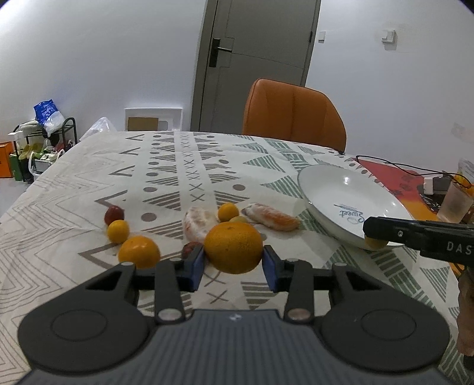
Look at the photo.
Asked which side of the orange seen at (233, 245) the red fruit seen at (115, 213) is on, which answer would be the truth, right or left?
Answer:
left
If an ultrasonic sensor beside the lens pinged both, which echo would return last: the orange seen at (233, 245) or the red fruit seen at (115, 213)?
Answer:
the red fruit
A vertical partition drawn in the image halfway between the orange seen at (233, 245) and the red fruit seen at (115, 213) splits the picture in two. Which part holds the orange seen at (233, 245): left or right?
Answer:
right
